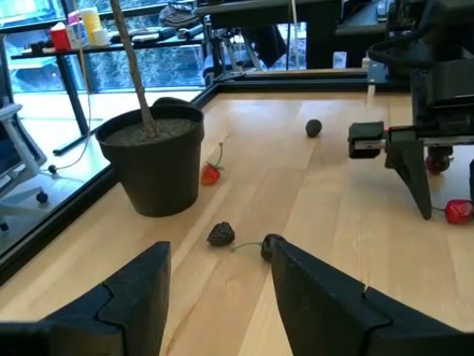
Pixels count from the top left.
If a robot sorting these two by position mixed up its rule and ordered them left-to-right instead of right-to-left, which comes first, the strawberry near column 460, row 210 or the raspberry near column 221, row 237? Format: JSON Answer: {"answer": "the raspberry"}
Judging by the camera image, is 'the gripper is not to the left of the strawberry near column 460, row 210' false or true? Format: JSON Answer: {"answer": "false"}
